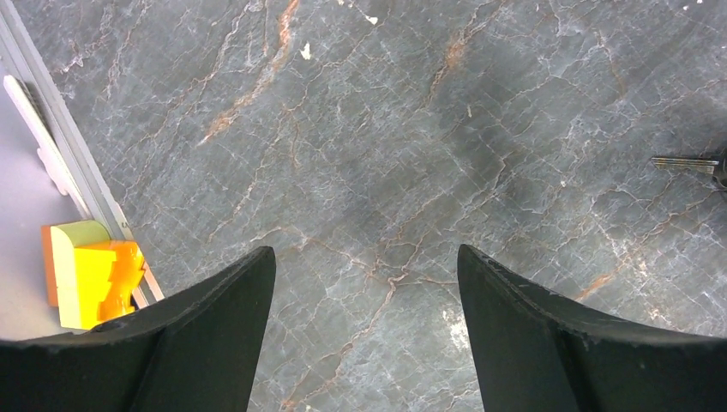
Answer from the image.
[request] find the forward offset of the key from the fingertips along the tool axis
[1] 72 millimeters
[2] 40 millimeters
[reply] [1] 72 millimeters
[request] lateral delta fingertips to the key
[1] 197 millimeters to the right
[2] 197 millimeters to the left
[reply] [1] 197 millimeters to the right
